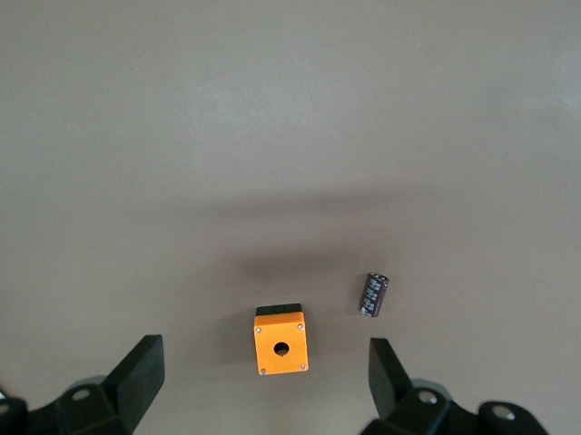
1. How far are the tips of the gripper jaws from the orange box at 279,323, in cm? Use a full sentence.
From the end effector fingertips to the orange box at 279,323 it is 34.4 centimetres.
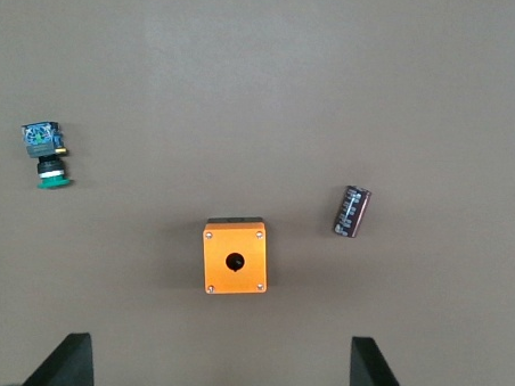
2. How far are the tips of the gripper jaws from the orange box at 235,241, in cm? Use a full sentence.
From the end effector fingertips to the orange box at 235,241 it is 35.0 centimetres.
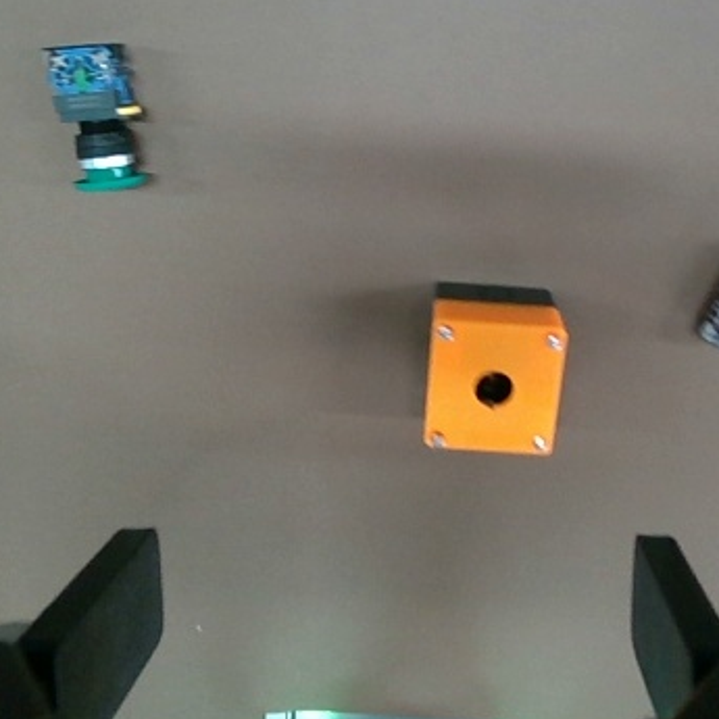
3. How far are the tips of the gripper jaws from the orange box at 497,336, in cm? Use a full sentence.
From the end effector fingertips to the orange box at 497,336 it is 27.7 centimetres.
